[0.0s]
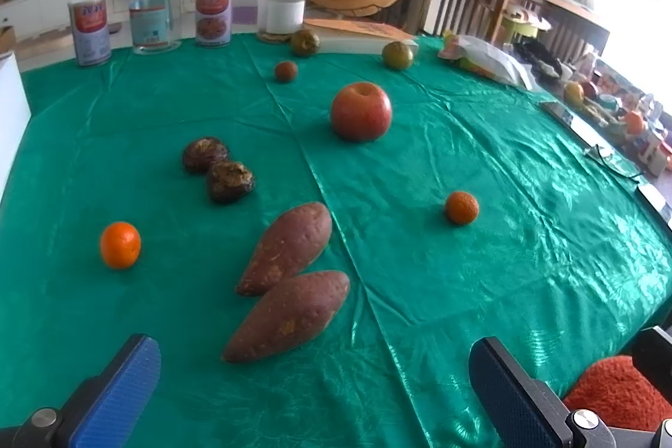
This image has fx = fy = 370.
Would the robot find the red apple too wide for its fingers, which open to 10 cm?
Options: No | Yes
No

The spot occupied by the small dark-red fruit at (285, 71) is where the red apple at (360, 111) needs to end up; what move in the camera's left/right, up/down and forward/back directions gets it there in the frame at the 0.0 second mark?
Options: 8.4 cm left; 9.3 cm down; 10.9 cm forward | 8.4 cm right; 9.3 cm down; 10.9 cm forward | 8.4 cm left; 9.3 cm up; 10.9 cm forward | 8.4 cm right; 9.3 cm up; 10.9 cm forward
8.4 cm left; 9.3 cm up; 10.9 cm forward

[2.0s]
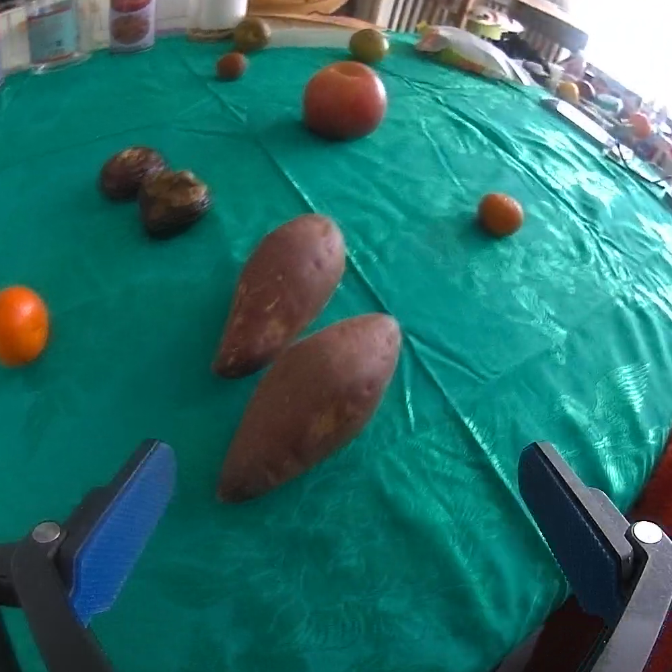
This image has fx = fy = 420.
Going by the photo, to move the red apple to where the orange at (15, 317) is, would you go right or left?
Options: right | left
left

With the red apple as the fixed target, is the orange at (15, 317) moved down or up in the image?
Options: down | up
up

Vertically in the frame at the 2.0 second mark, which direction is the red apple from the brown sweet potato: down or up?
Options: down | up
up

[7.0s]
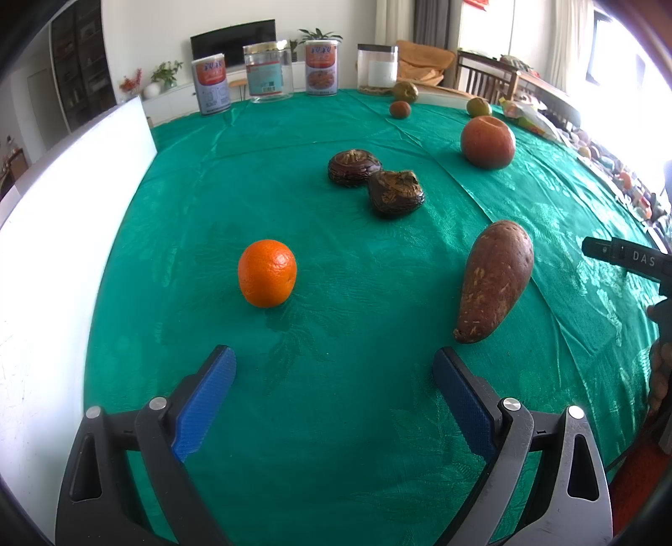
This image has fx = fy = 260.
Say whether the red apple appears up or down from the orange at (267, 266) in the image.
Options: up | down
up

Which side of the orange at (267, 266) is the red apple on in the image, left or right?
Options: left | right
right

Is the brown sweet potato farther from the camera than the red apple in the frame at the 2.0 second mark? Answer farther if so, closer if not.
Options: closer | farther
closer

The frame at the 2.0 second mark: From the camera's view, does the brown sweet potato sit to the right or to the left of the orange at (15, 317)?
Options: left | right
right

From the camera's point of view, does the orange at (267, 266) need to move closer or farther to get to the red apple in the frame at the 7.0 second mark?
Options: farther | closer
farther

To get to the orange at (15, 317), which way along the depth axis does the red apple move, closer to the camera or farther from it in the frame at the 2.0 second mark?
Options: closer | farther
closer

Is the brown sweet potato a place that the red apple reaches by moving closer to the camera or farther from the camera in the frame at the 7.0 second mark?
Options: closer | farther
closer

